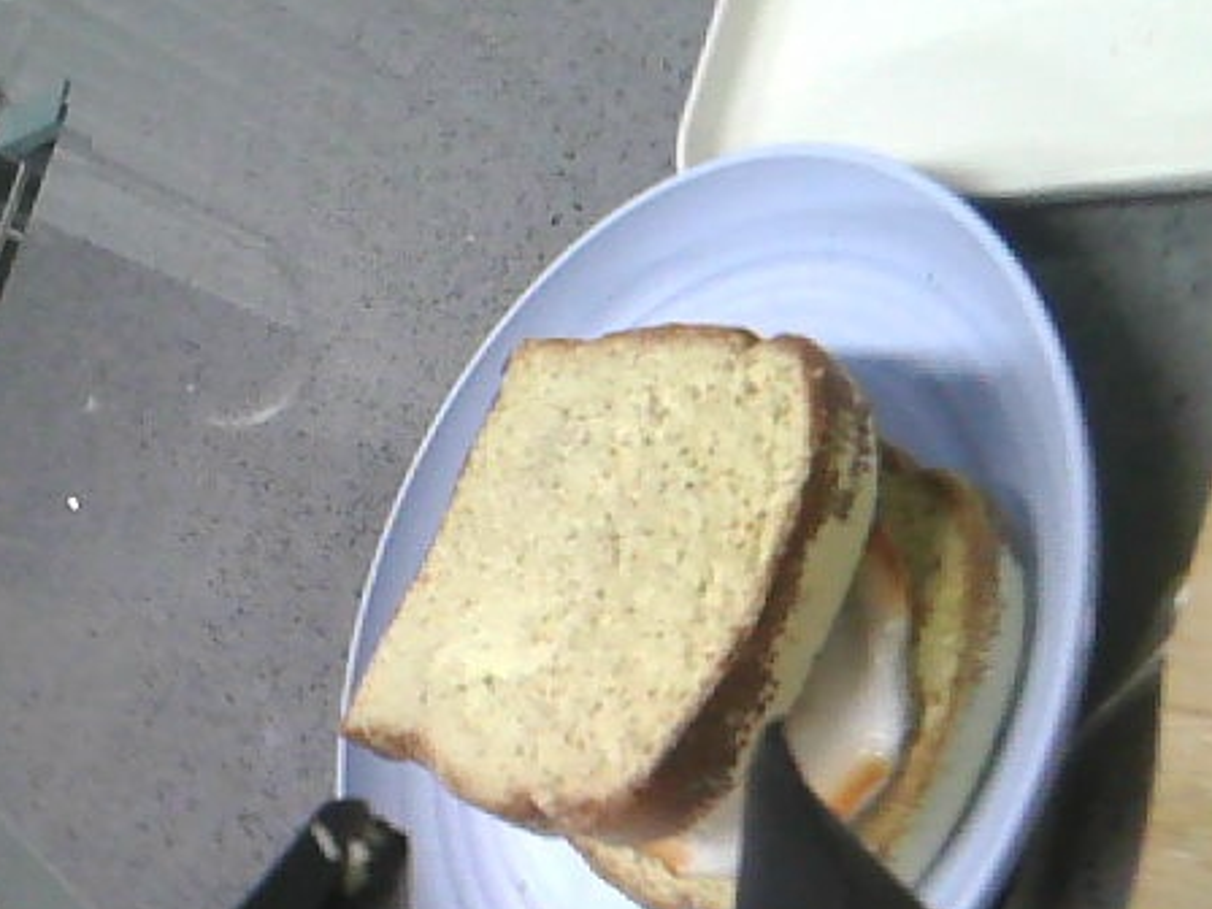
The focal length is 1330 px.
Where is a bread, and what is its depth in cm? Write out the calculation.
Position in the image: (620, 601)
Edges: (517, 821), (745, 330)
Apparent span = sqrt((745 - 517)^2 + (821 - 330)^2) = 541 px
Physical span: about 10.4 cm
Distance = focal length * physical span / apparent span = 1330 * 10.4 / 541 = 25.6 cm
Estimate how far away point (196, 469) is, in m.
0.576
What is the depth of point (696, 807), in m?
0.232
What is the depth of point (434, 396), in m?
0.448
